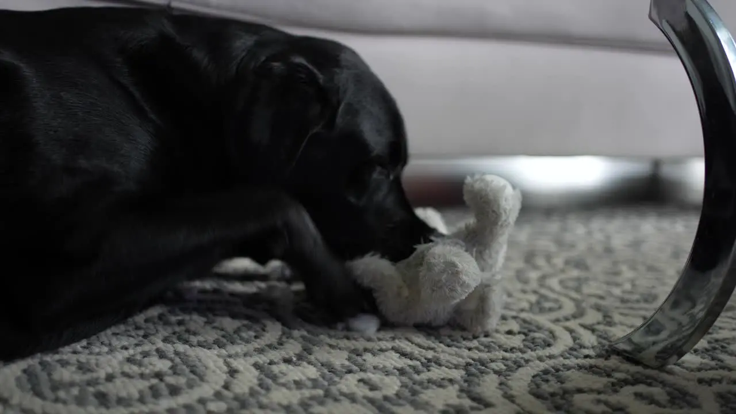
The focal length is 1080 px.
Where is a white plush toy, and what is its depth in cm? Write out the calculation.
Pixel: (447, 267)
Edge pixels: (362, 330), (521, 198)
Size in the image = sqrt((521 - 362)^2 + (330 - 198)^2) = 207 px
Physical size: about 18.0 cm
Depth = focal length * physical size / size in the image = 1080 * 18.0 / 207 = 93.9 cm
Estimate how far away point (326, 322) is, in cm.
94.8
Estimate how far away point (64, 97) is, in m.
0.91
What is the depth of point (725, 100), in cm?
80.8
